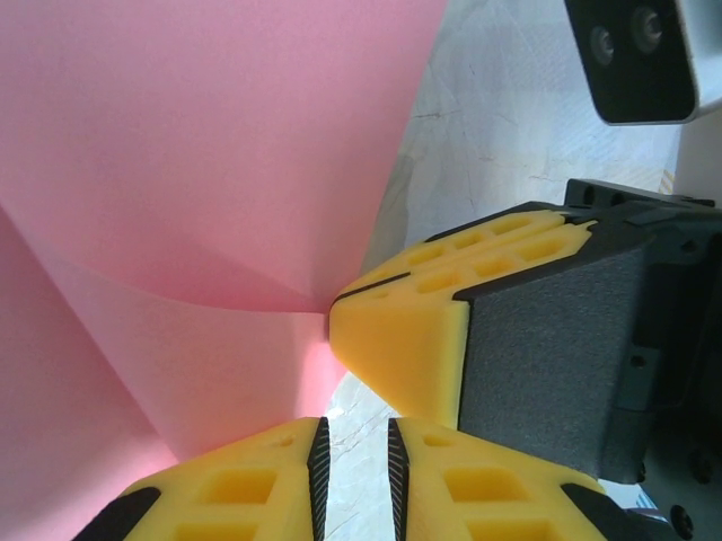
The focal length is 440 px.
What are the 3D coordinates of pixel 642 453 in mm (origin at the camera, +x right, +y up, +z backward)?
(66, -42, -101)

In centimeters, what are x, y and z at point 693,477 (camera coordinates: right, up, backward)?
(7.2, -4.4, -9.4)

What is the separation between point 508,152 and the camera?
0.603ft

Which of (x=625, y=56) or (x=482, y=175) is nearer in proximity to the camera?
(x=625, y=56)

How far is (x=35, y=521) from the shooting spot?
0.261ft

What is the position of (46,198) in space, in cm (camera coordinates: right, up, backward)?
(-4.8, 1.1, -6.8)

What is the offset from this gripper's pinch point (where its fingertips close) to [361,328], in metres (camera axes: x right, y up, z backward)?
(0.001, 0.022, -0.014)

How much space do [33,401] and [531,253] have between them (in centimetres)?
10.2

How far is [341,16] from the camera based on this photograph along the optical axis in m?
0.100

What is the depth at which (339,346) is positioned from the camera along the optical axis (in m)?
0.115

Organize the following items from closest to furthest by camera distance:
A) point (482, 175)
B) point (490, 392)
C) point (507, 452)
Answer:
1. point (507, 452)
2. point (490, 392)
3. point (482, 175)

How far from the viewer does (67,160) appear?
6.8cm

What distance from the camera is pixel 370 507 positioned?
0.179 meters

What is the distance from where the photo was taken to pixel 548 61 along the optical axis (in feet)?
0.620

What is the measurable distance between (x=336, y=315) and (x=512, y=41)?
12.4cm

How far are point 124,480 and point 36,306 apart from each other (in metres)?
0.043

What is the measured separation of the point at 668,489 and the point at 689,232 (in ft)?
0.195

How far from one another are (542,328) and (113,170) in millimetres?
84

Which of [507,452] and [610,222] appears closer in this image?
[507,452]

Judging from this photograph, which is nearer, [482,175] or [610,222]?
[610,222]

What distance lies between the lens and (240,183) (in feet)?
0.304

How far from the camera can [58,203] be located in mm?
69

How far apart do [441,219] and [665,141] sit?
1.400 feet

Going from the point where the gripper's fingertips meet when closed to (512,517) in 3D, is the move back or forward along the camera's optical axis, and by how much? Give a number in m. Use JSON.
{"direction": "back", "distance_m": 0.037}

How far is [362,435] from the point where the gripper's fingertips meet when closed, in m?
0.070

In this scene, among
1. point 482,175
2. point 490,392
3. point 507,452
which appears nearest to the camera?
point 507,452

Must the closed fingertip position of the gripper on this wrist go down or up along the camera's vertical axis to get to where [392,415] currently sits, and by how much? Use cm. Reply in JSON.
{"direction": "down", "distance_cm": 2.0}
